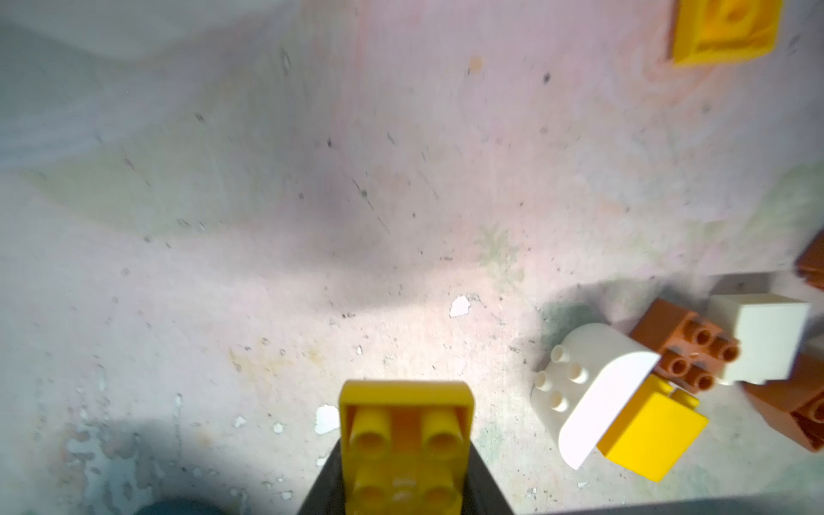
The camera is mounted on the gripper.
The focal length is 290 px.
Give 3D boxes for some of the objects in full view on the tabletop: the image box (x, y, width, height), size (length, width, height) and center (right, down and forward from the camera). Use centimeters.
- white curved toy brick: [531, 323, 129, 147]; [6.2, 2.8, 3.0]; [8.4, 6.0, 14.7] cm

